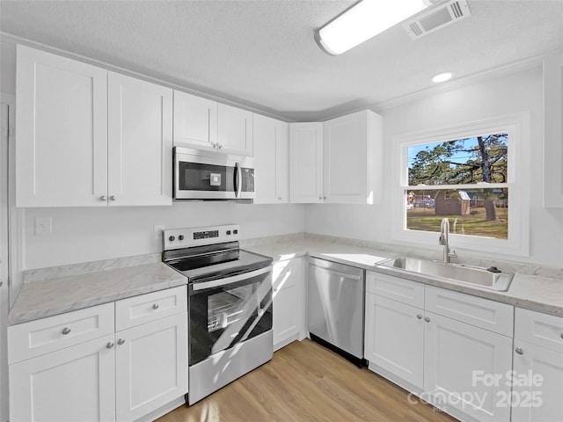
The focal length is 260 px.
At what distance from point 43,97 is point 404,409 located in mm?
3022

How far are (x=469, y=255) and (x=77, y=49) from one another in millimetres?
3275

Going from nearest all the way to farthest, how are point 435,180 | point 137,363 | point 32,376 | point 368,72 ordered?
point 32,376, point 137,363, point 368,72, point 435,180

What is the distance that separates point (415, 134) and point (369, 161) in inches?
19.6

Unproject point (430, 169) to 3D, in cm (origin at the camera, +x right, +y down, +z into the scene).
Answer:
(142, -40, 246)

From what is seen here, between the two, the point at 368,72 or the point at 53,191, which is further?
the point at 368,72

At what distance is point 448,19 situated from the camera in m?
1.36

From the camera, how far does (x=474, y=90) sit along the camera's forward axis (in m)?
2.11

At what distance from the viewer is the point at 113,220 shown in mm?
1991

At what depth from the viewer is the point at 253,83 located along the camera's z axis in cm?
217

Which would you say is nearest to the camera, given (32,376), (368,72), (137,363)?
(32,376)

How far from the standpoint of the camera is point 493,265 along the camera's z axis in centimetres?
201

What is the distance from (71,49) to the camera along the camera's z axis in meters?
1.69

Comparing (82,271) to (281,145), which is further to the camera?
(281,145)

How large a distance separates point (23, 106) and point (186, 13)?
1.02 meters

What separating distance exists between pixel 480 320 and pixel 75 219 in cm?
277

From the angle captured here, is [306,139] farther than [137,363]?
Yes

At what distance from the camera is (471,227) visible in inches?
87.0

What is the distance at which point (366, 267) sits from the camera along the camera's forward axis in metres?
2.15

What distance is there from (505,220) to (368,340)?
4.80ft

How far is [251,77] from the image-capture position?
207cm

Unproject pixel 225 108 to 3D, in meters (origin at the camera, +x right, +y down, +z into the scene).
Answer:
(-0.49, -0.89, 2.24)

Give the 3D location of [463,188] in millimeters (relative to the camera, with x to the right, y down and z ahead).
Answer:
(1581, -195, 2242)
